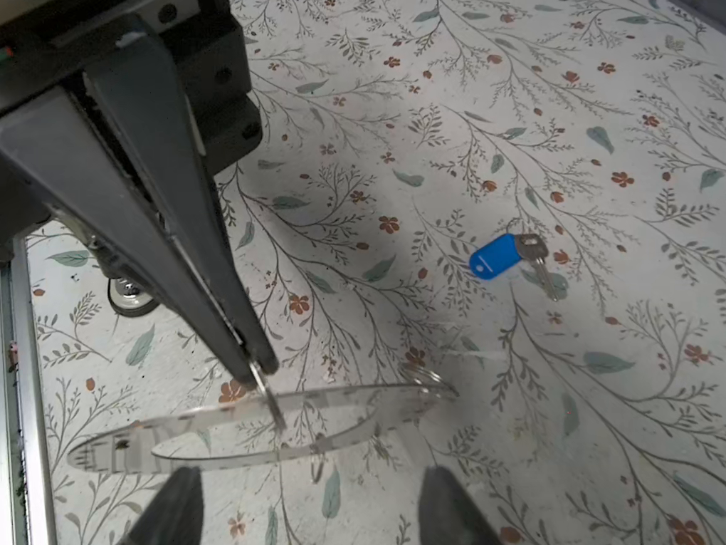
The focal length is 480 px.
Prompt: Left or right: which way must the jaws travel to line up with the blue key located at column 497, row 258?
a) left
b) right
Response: b

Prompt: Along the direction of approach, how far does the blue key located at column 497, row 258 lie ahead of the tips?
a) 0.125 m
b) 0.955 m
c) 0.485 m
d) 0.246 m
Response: d

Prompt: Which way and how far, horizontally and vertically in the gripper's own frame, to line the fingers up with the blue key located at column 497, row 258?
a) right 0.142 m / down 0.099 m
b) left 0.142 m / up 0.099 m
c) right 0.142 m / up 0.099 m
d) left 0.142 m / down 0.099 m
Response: a

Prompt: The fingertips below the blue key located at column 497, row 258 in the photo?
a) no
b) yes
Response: b

